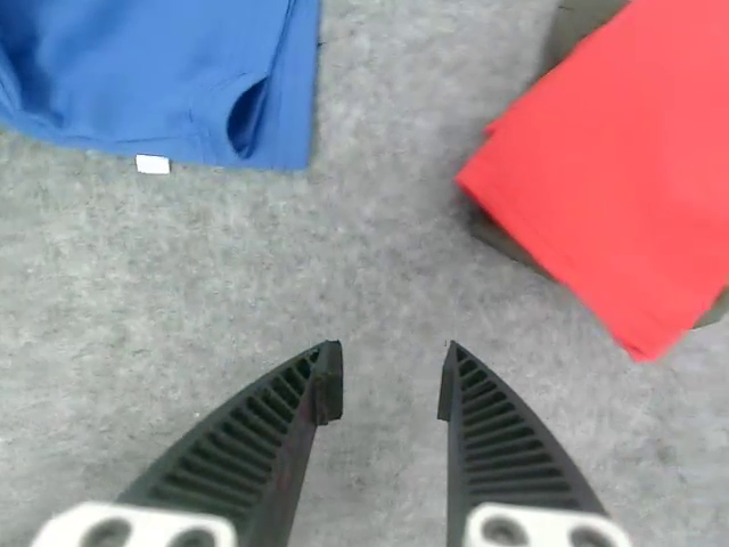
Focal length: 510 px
By my estimate, the blue shirt at (x=158, y=70) is 10.2 inches from the camera.
In this image, the depth of the dark cloth at (x=576, y=29) is roughly 11.7 inches.
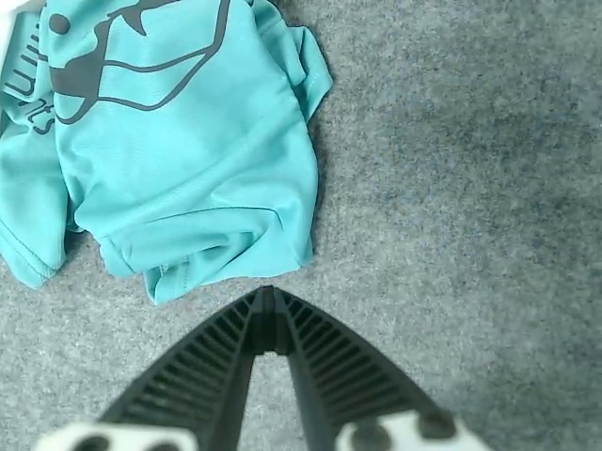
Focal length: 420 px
By my estimate, the teal shirt at (x=180, y=151) is 8.8 inches from the camera.
In this image, the depth of the surface at (x=479, y=40) is roughly 9.1 inches.
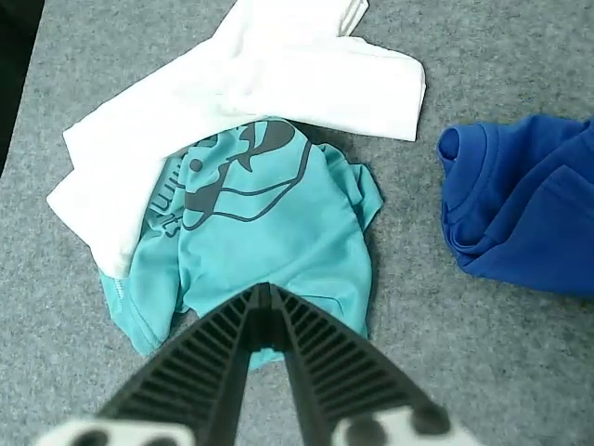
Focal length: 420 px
By my estimate, the teal shirt at (x=270, y=214) is 11.4 inches from the camera.
In this image, the depth of the surface at (x=349, y=350) is roughly 3.9 inches.
